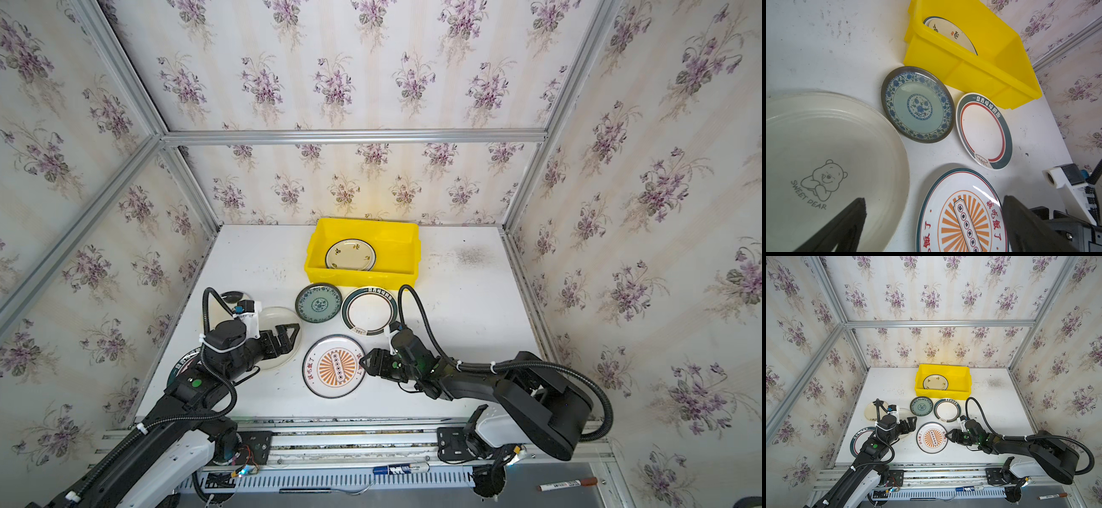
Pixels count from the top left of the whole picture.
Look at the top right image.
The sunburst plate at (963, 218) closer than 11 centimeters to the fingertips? No.
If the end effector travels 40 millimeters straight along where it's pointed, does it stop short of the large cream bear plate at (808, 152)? Yes.
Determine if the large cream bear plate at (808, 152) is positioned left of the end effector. Yes.
